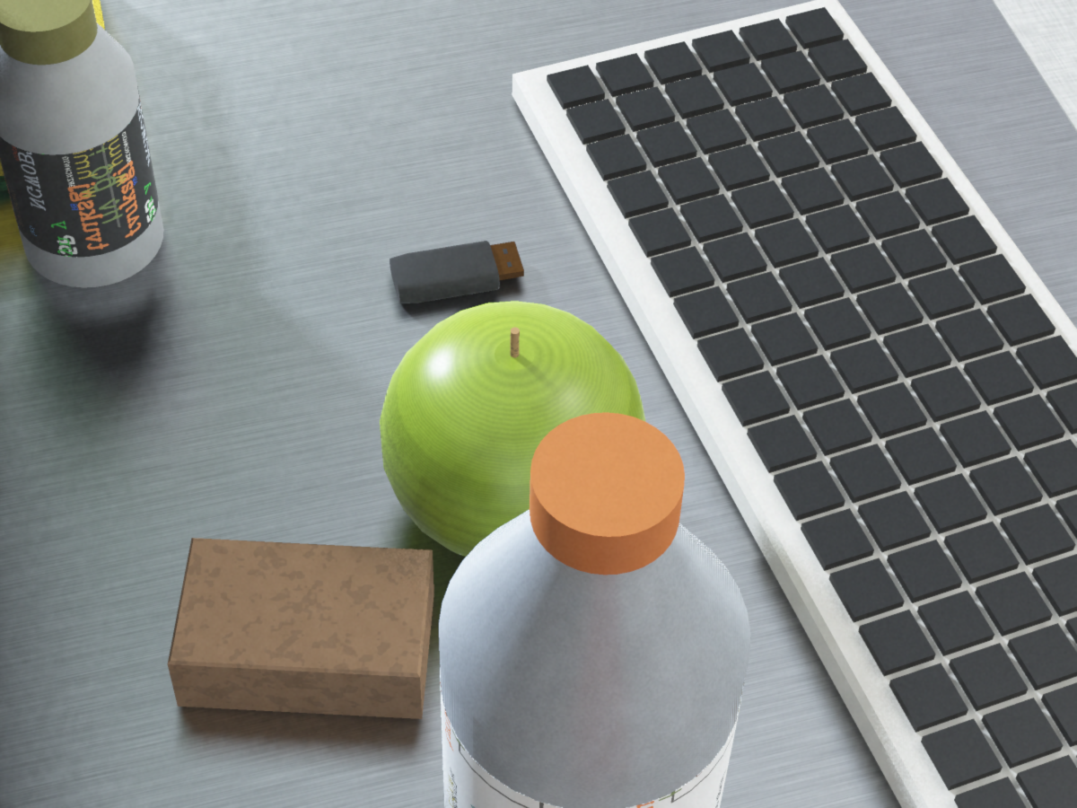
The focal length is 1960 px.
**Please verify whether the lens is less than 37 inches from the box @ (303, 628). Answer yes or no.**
Yes

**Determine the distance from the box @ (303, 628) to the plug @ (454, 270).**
~6.1 inches

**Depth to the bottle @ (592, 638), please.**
Estimated at 15.4 inches.

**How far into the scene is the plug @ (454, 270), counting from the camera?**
25.7 inches or so.

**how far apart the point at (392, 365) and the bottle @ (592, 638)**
Roughly 10.2 inches in a straight line.

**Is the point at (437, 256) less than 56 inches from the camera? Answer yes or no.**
Yes

